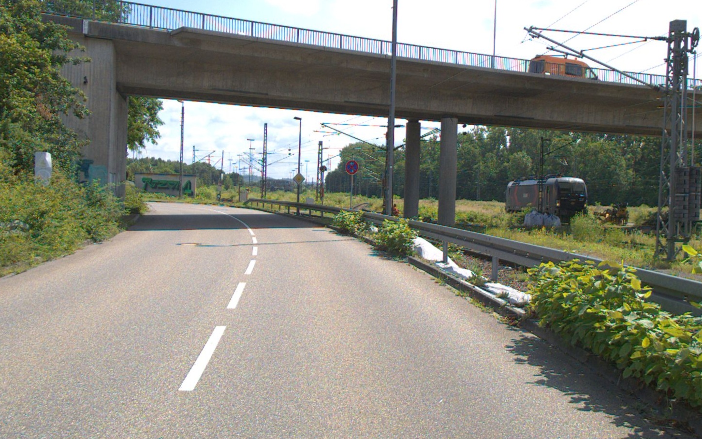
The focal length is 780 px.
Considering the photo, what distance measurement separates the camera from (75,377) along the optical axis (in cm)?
654

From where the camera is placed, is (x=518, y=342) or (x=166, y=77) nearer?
(x=518, y=342)

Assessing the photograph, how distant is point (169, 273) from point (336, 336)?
23.2ft

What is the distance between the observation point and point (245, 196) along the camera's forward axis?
7272 cm

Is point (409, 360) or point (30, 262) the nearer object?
point (409, 360)

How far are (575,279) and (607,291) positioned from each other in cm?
101

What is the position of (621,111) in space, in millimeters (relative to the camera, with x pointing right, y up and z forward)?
(17568, 6647, 50303)

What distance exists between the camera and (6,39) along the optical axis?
25.8 m

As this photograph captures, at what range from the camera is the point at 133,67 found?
35218 millimetres

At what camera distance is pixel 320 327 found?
882 cm

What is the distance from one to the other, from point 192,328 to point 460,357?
3.21m

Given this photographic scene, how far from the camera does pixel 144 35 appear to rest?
106 feet

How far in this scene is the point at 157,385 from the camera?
6.32 metres

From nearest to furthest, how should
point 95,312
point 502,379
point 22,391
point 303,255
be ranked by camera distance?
1. point 22,391
2. point 502,379
3. point 95,312
4. point 303,255

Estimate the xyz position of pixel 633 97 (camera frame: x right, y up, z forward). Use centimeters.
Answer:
(1752, 721, 4817)

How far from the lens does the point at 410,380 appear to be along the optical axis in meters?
6.39

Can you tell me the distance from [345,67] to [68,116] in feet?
49.2

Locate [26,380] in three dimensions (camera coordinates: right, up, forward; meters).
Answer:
(-2.63, -1.24, 6.38)

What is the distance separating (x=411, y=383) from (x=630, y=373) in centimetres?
172

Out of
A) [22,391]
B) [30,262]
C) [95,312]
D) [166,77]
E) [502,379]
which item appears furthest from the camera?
[166,77]

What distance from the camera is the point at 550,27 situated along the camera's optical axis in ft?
74.8

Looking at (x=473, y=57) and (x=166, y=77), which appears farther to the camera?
(x=473, y=57)

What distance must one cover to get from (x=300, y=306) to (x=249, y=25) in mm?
26594
